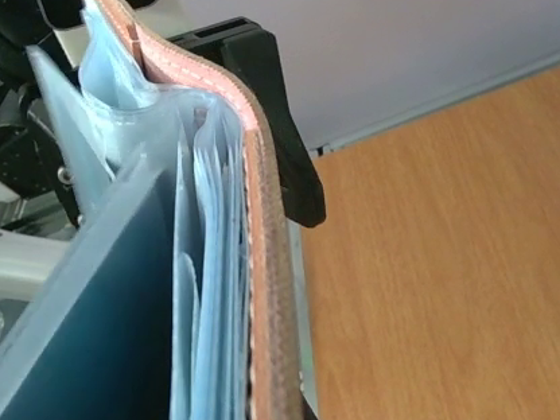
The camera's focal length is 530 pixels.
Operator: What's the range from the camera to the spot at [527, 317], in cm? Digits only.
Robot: 46.7
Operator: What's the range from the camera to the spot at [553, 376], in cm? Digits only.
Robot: 43.1
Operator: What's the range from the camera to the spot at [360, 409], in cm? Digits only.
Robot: 47.7
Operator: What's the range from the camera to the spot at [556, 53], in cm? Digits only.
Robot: 66.1
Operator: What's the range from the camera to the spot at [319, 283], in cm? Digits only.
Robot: 57.8
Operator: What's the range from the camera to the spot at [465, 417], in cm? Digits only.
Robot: 43.9
